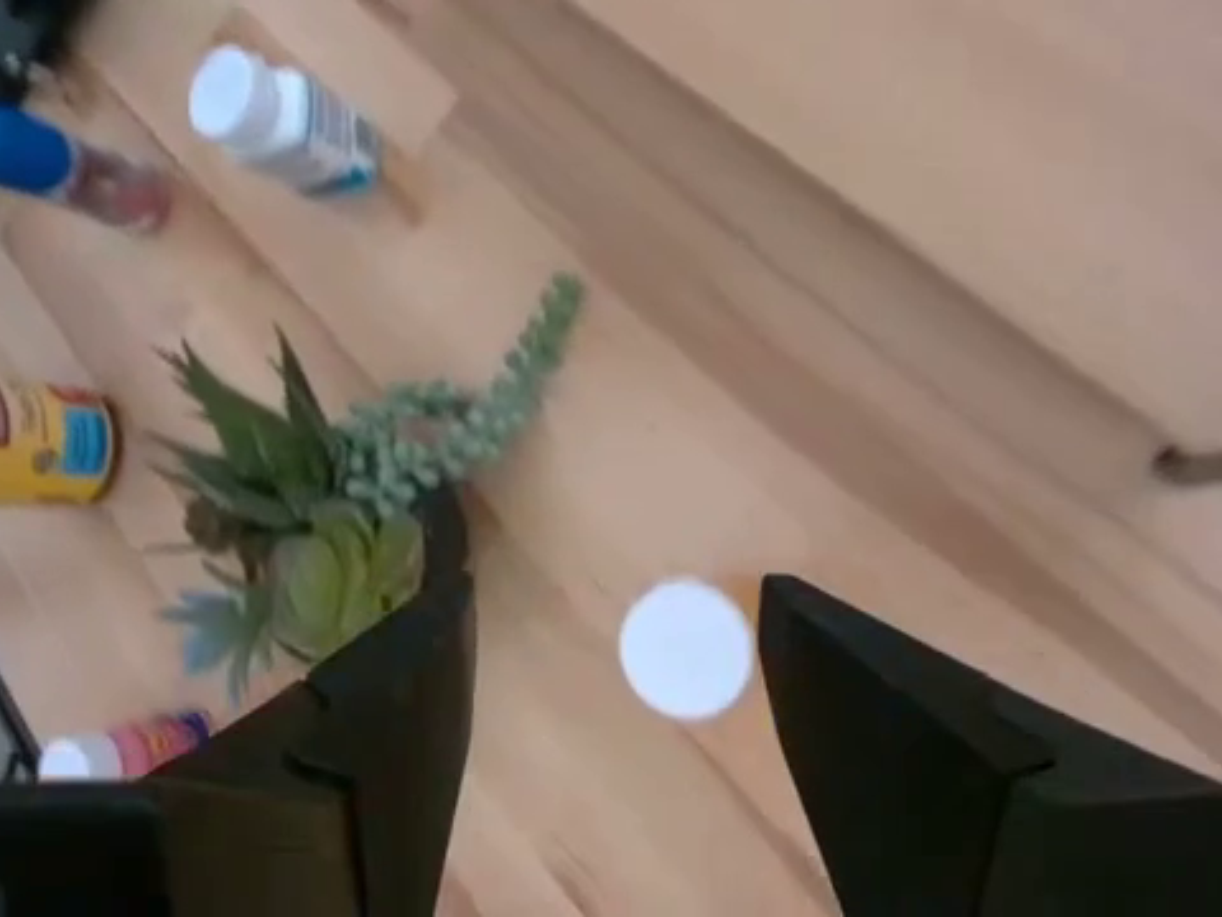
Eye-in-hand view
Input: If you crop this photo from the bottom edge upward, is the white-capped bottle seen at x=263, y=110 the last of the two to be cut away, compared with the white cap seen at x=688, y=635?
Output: yes
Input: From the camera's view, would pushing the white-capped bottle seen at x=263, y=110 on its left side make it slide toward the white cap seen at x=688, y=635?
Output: yes
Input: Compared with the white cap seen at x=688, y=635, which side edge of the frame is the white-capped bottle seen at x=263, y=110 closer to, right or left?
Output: left
